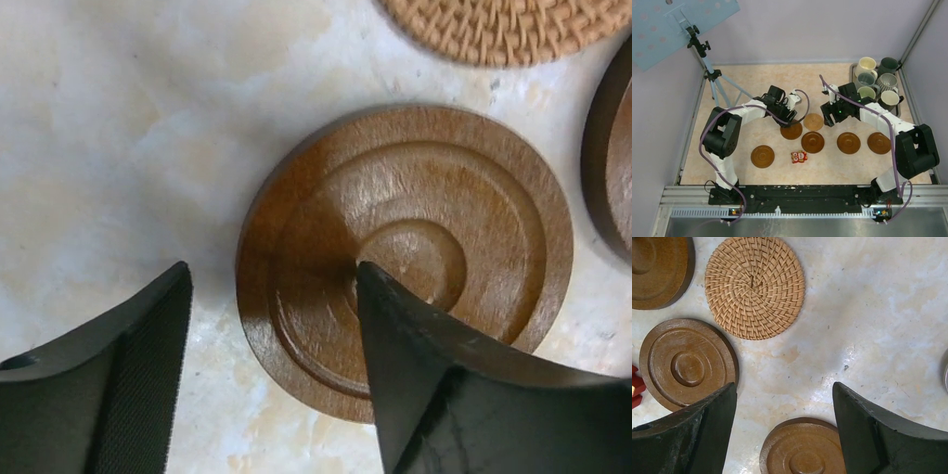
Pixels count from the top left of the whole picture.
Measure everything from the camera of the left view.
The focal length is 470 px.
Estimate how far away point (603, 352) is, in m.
0.178
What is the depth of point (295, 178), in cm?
13.9
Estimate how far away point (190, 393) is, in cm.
16.6
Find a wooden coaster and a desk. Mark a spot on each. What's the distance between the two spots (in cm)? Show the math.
Wooden coaster: at (447, 225), depth ≈ 14.9 cm
Desk: at (24, 116), depth ≈ 13.5 cm
Gap in the image plane ≈ 13.2 cm
Depth gap = 14.9 - 13.5 = 1.4 cm
Total distance = √(gap in the image plane² + depth gap²) = √(13.2² + 1.4²) = 13.3 cm
